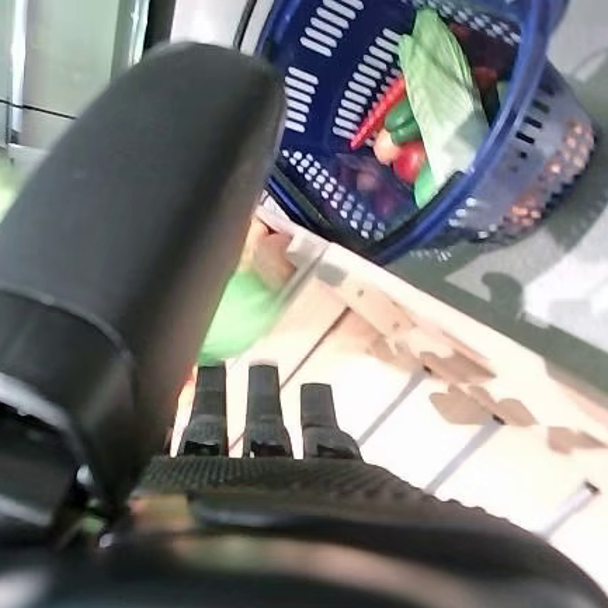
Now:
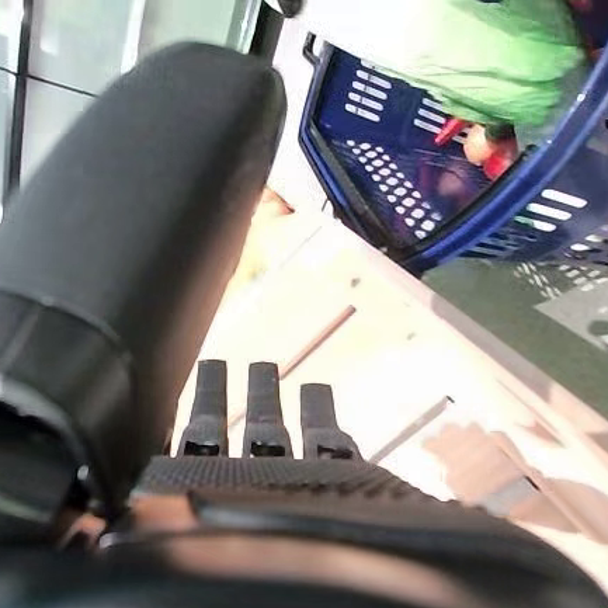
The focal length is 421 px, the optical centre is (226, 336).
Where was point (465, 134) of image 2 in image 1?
[374, 138]
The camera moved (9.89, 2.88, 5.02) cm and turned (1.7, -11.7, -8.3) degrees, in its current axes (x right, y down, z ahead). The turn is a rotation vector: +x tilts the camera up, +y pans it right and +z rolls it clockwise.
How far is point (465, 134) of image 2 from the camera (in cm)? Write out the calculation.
In image 1: (374, 138)
Lens distortion: small
Corrected for the turn = (374, 138) rotated by (-1.7, 11.7, 8.3) degrees = (507, 165)
Parallax in x = 507 - 465 = 42 px
Pixels from centre = 507 - 226 = 281 px
Depth = (focal length * move right - pixels from centre * move ahead) / parallax = (421 * 9.89 - 281 * 5.02) / 42 = (4163.69 - 1410.62) / 42 = 2753.07 / 42 = 65.5 cm
